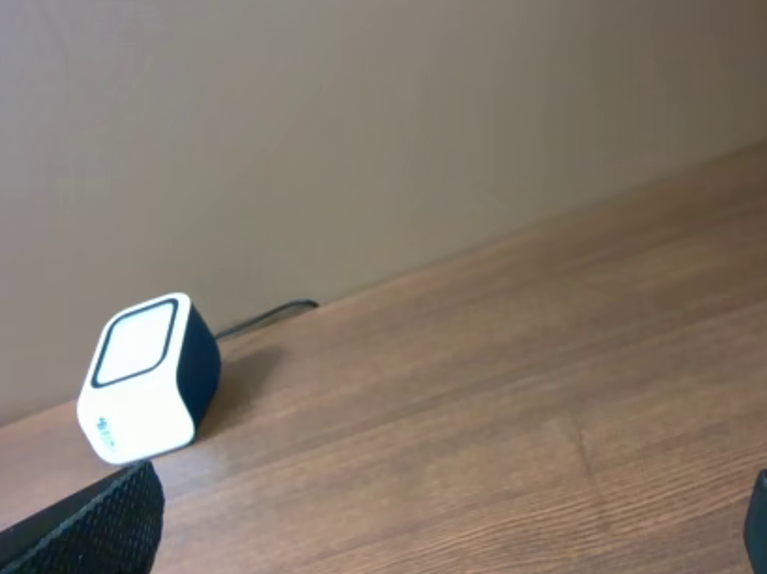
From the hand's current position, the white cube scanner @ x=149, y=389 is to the left.
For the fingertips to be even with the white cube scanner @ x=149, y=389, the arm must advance 31.5 cm.
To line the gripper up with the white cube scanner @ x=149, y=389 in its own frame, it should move 23.8 cm to the left and 20.4 cm down.
